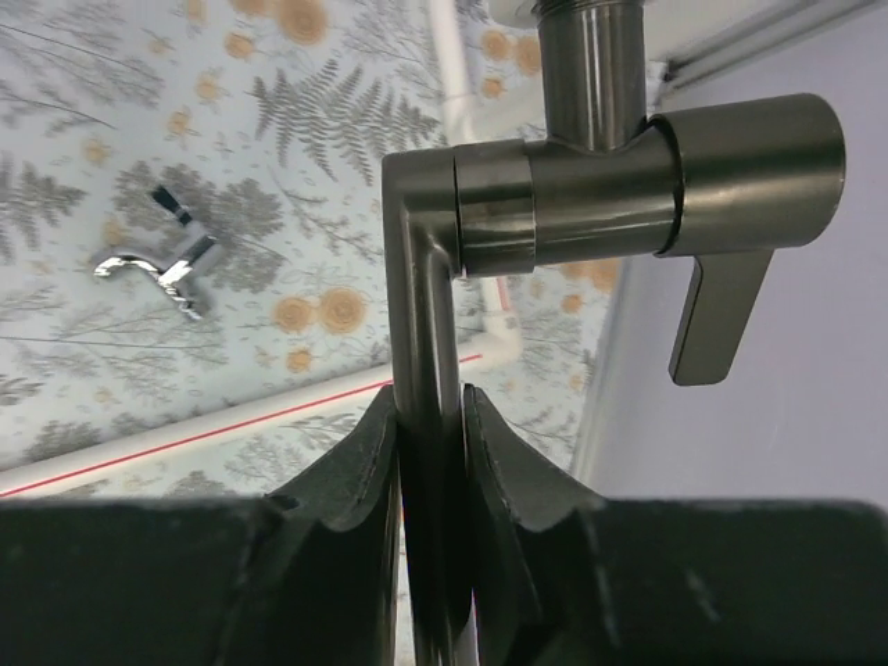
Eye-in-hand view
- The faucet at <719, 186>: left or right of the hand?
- right
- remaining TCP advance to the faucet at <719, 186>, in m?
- 0.01 m
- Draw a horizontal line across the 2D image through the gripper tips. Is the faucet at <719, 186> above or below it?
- above
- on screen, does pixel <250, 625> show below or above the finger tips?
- below
